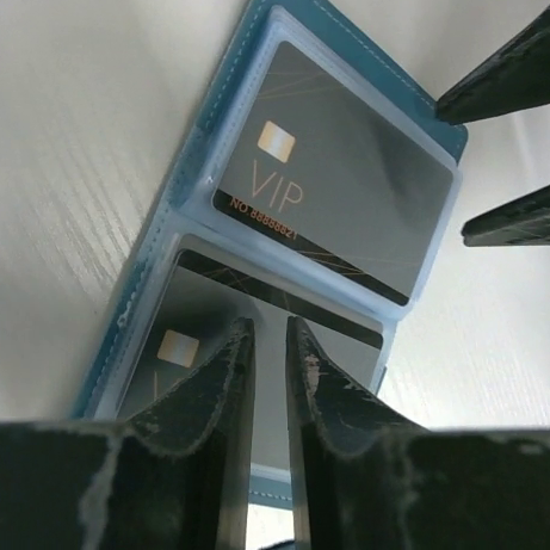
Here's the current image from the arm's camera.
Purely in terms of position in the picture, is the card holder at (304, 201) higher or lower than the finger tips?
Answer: higher
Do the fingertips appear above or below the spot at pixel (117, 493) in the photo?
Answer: above
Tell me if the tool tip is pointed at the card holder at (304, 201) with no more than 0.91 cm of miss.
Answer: no
